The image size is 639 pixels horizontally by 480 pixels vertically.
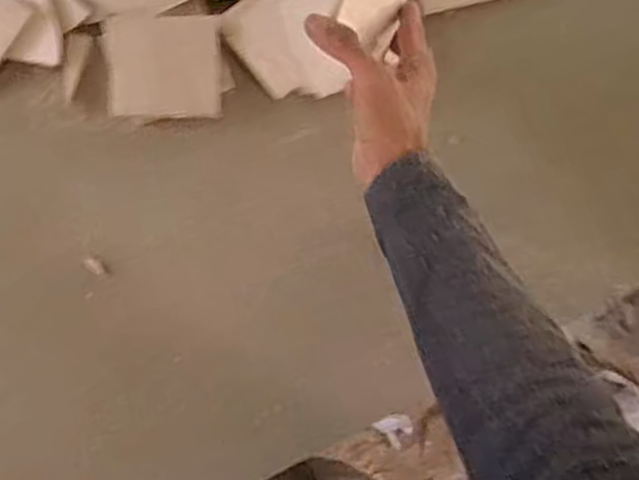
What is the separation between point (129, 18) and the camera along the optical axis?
0.61 meters

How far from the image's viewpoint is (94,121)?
60.2cm

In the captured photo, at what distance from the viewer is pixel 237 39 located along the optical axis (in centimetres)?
63.7

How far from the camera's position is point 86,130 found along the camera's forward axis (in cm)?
60.1

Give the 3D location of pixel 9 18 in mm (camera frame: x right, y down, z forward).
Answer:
(-298, -214, 586)

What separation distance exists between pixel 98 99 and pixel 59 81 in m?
0.04

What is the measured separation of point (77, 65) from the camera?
605 millimetres

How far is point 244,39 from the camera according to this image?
2.100ft

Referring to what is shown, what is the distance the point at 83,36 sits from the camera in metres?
0.61

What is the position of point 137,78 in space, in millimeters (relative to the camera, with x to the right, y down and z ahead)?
(-174, -153, 609)

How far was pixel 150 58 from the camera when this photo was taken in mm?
613

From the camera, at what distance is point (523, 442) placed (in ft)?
1.42

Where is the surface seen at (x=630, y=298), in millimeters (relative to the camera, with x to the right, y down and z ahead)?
(527, 89, 1425)
